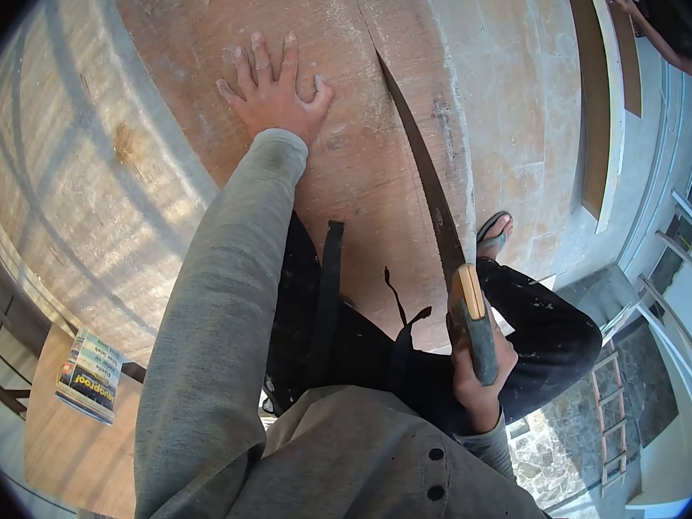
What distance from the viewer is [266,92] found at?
268mm

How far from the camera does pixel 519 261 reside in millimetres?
799

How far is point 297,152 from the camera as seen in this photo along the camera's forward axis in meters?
0.31

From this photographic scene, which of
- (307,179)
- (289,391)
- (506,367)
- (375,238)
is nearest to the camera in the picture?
(506,367)

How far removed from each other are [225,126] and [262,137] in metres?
0.08

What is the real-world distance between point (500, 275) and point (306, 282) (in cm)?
48.8

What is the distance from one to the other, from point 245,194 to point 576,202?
3.991ft

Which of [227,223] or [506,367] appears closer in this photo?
[227,223]

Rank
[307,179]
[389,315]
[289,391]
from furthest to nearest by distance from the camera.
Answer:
[389,315] → [307,179] → [289,391]

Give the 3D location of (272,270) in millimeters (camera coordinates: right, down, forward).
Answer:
(-65, 9, 231)

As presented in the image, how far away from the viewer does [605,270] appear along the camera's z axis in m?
1.18

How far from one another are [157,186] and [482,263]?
2.497 ft

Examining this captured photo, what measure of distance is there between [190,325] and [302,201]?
0.30m

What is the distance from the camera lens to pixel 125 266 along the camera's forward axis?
0.49 metres

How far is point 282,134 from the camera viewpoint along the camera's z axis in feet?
0.98

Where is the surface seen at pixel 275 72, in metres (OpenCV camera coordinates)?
(-0.093, -0.240, 0.273)

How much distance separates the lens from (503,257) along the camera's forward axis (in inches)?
30.35

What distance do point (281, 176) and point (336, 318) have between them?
0.584 feet

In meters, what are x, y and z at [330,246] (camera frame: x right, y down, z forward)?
(-0.021, -0.018, 0.379)

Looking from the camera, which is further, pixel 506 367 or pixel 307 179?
pixel 307 179

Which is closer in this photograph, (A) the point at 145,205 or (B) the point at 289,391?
(B) the point at 289,391

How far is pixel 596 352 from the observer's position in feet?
0.91

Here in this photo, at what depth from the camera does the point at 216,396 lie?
12.6 centimetres
